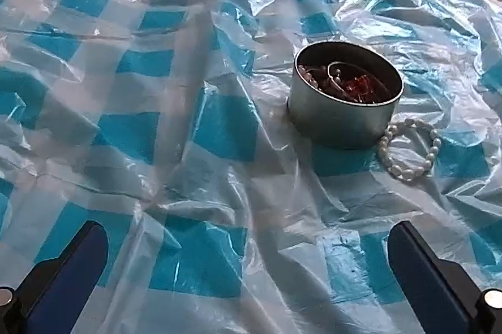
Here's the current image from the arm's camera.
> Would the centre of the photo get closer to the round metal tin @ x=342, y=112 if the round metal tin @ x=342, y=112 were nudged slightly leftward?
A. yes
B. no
A. yes
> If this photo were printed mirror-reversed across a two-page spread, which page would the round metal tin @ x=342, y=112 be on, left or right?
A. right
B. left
B. left
